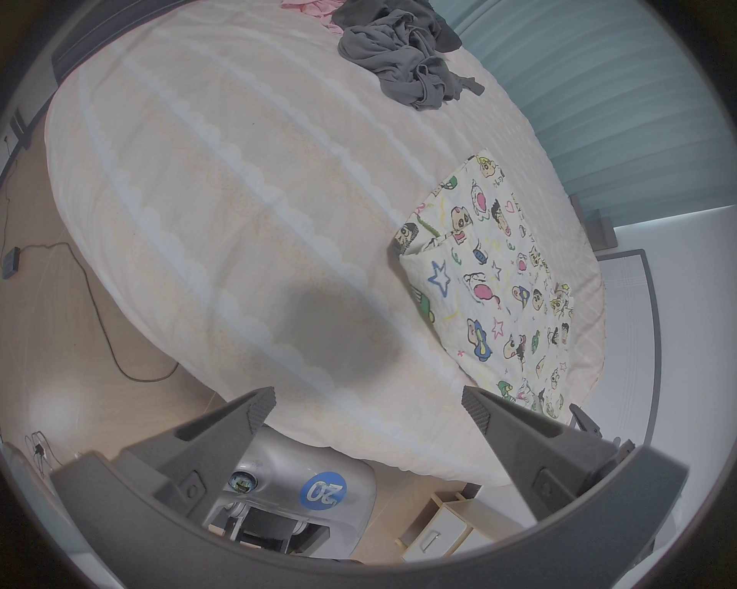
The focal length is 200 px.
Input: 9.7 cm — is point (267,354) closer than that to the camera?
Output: nope
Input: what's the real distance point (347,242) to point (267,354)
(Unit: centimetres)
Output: 10 cm
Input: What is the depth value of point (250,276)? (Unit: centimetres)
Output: 12 cm
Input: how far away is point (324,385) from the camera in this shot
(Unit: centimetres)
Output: 14 cm
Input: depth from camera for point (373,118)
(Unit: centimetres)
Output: 18 cm
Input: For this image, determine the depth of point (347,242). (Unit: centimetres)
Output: 16 cm
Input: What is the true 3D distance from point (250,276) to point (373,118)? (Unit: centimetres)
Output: 22 cm
